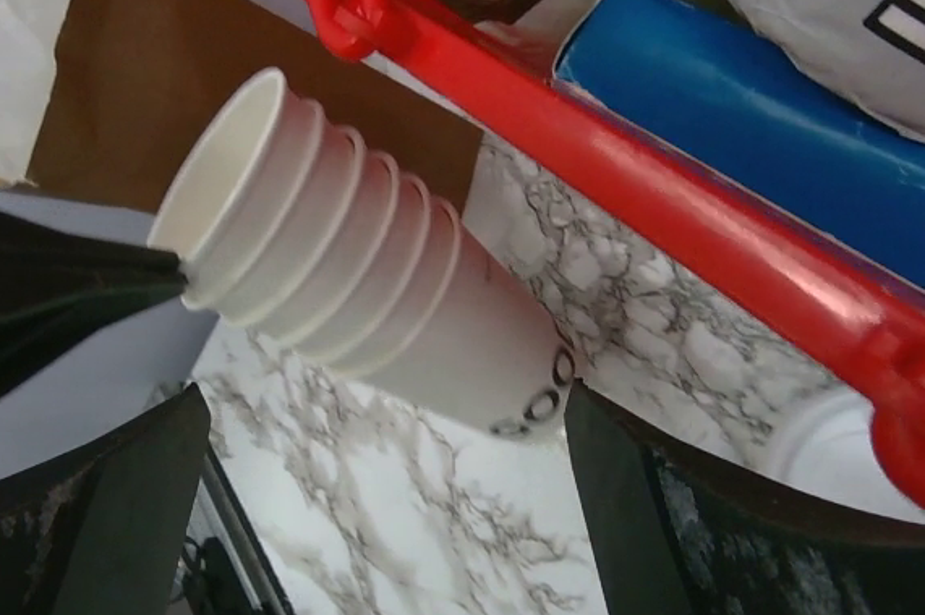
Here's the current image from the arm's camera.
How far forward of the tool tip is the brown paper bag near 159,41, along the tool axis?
194 mm
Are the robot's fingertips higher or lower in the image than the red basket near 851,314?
lower
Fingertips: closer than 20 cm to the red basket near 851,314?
yes
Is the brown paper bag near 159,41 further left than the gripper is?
yes
